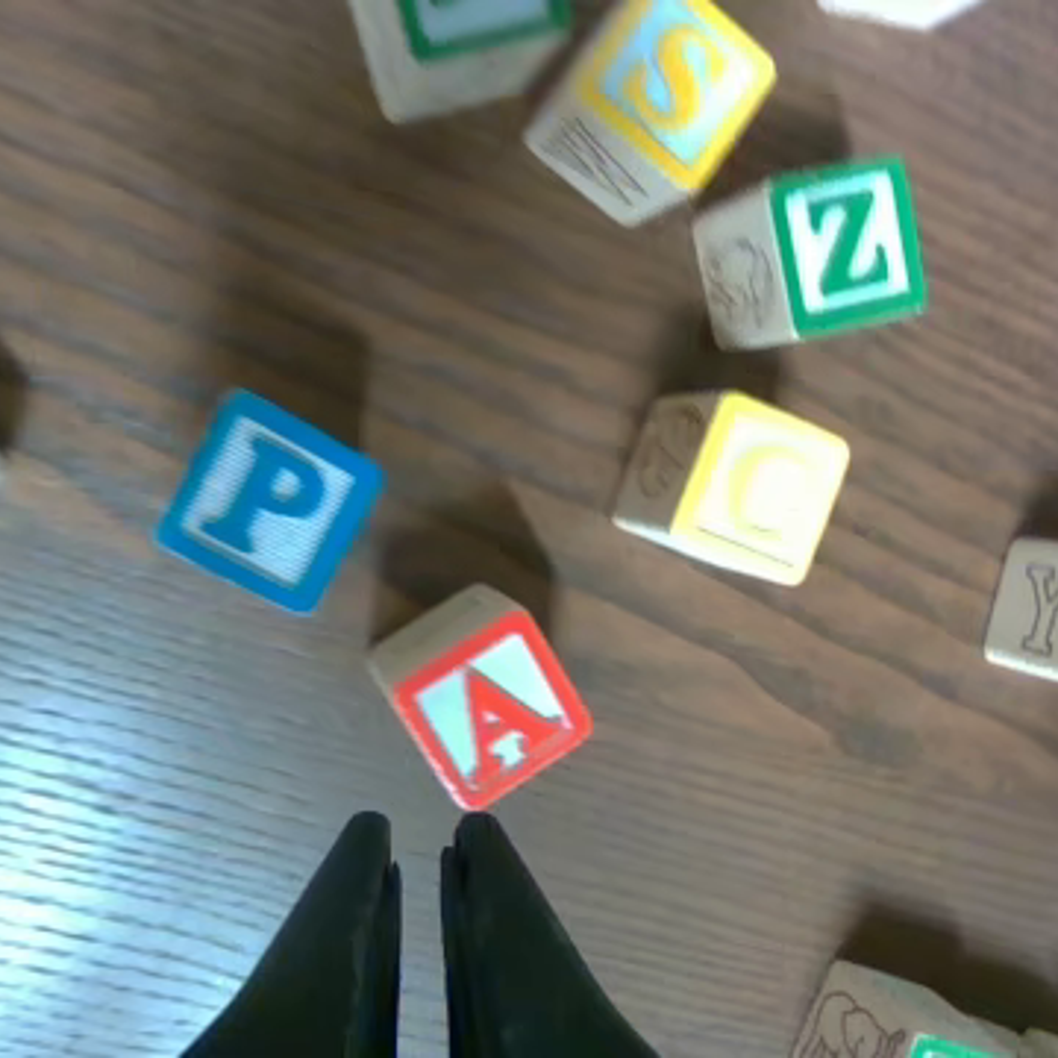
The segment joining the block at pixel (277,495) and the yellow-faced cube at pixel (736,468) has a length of 0.086 m.
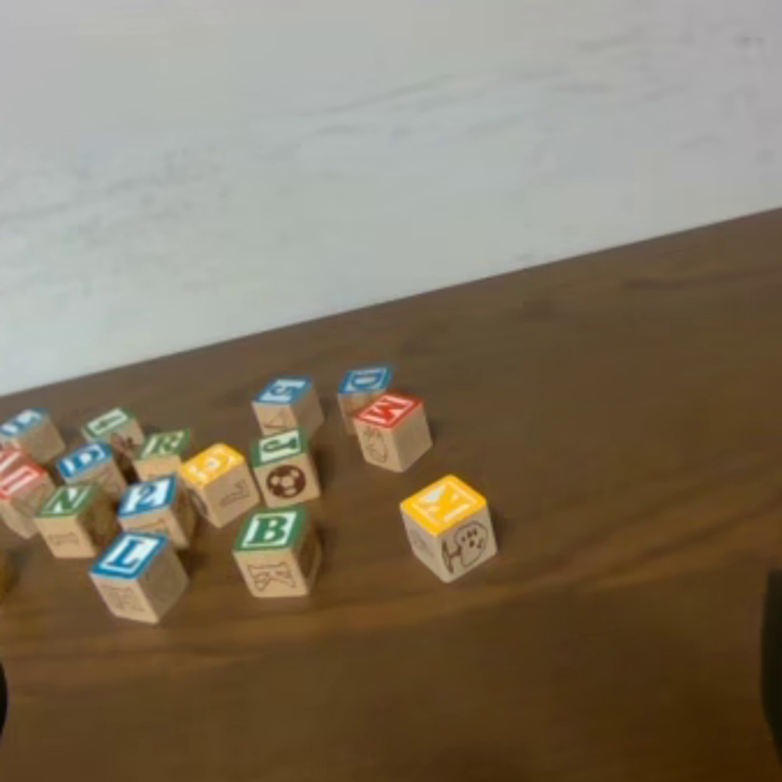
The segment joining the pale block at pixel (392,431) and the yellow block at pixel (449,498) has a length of 0.077 m.
